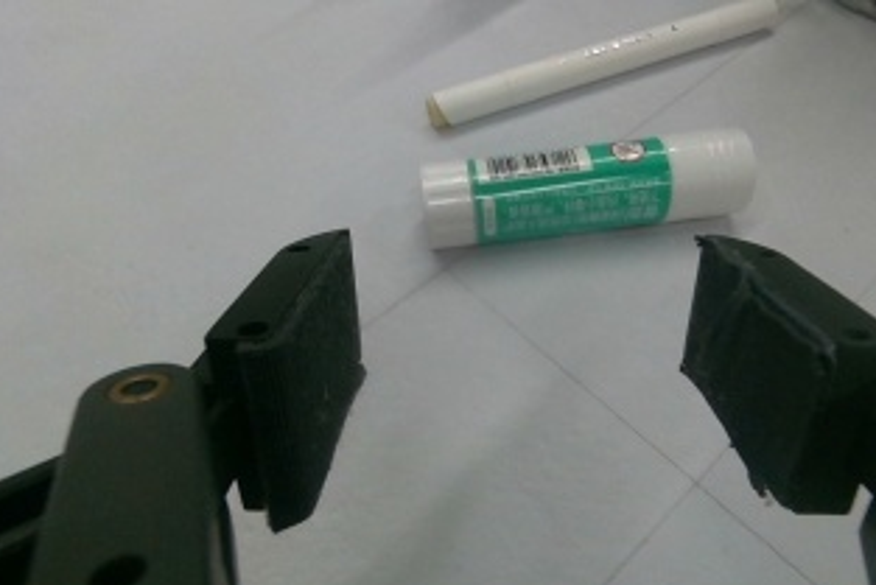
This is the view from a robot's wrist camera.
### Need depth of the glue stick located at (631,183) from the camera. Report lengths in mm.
171 millimeters.

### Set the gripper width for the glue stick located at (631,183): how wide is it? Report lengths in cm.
2.4 centimeters.

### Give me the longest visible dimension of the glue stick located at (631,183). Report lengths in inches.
3.7 inches.

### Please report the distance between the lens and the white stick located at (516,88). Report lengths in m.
0.216 meters.

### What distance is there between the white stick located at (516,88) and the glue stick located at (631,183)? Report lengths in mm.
70 millimeters.

